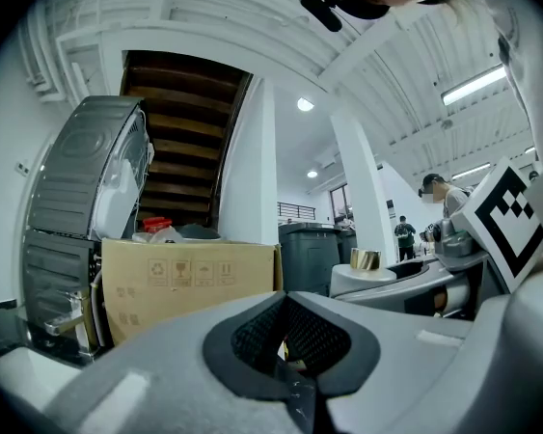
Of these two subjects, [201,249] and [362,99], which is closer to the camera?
[201,249]

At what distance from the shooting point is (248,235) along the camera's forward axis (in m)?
0.868

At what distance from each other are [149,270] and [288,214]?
5.801 m

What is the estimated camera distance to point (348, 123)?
3.899 feet

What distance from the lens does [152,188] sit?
161.5 centimetres

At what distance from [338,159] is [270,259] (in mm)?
6135

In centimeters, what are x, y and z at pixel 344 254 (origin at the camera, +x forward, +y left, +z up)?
(131.3, -72.8, -37.1)

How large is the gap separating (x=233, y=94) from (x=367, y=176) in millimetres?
1514

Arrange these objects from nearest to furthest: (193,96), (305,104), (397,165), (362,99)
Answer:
(193,96), (362,99), (397,165), (305,104)

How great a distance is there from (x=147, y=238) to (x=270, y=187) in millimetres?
618

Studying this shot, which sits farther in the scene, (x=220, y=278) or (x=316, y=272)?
(x=316, y=272)

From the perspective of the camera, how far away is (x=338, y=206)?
243.14 inches

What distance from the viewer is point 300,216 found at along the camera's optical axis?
6141 millimetres

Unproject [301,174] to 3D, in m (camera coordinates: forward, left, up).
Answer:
(6.122, -1.292, 1.890)

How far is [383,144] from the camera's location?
1.909 m

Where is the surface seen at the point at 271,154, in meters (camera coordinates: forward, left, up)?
(0.841, 0.003, 0.377)

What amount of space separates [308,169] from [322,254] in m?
5.683

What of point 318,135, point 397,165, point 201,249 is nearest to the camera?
point 201,249

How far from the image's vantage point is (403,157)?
2.164 metres

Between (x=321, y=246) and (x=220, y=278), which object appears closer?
(x=220, y=278)

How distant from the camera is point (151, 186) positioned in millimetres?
1609

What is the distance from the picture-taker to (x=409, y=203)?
382.4 cm

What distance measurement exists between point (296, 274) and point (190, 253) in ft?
2.318
